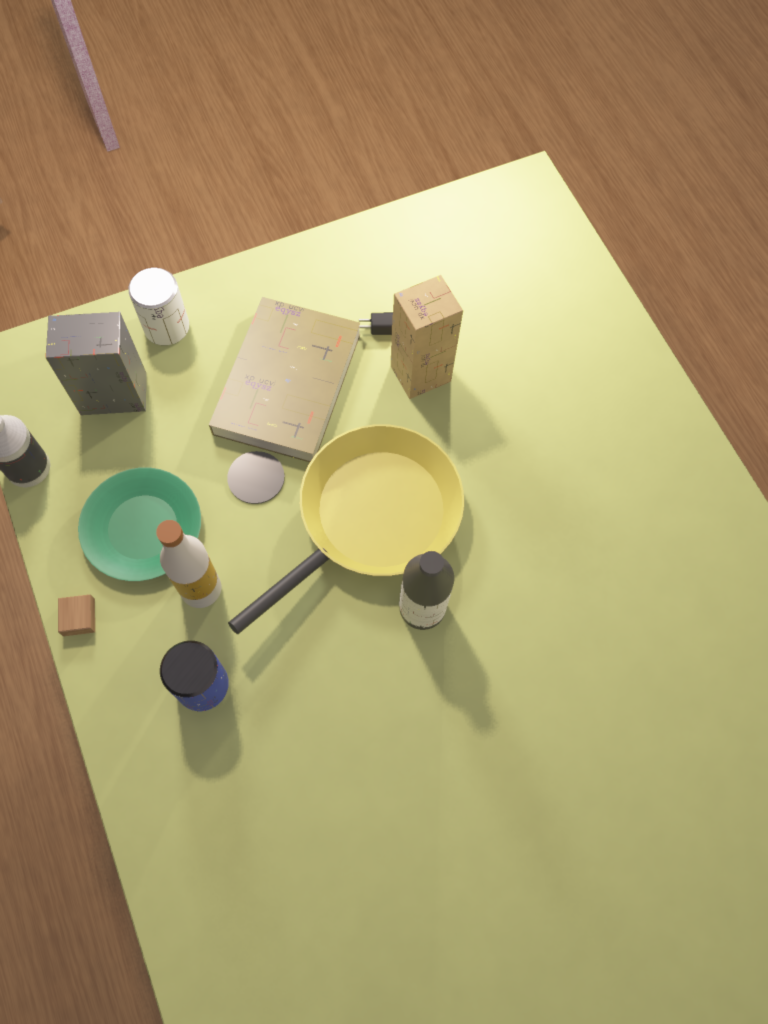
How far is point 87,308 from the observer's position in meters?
1.493

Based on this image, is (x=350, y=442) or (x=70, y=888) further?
(x=70, y=888)

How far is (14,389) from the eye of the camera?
4.704ft

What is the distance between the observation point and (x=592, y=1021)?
112.0 centimetres

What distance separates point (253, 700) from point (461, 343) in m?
0.655

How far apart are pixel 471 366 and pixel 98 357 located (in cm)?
57.4

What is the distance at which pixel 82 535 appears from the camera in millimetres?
1323

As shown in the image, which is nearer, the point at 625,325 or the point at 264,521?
the point at 264,521

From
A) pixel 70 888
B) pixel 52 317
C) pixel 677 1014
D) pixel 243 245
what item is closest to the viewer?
pixel 677 1014

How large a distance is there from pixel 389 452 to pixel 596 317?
426 millimetres

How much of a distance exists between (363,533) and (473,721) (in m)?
0.314

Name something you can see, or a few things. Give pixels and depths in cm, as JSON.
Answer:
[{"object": "bottle", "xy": [426, 590], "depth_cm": 115.7}, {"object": "coaster", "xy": [255, 477], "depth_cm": 138.0}]

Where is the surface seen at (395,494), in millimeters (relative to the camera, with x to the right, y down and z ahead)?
(17, -26, 1374)

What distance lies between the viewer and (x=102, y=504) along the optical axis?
135.0 cm

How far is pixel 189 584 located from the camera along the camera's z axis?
1.204m

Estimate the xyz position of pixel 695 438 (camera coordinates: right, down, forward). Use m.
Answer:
(0.487, -0.115, 1.424)

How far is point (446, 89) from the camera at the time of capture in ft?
8.906

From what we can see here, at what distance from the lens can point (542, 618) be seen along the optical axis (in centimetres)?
131.0
